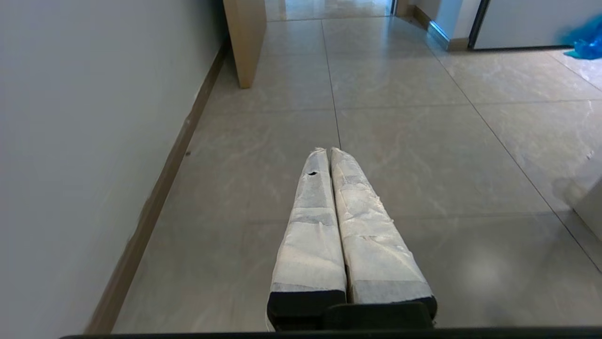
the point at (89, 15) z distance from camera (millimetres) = 695
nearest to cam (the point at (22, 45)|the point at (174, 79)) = point at (22, 45)
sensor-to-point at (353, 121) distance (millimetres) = 1303
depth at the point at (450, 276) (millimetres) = 787
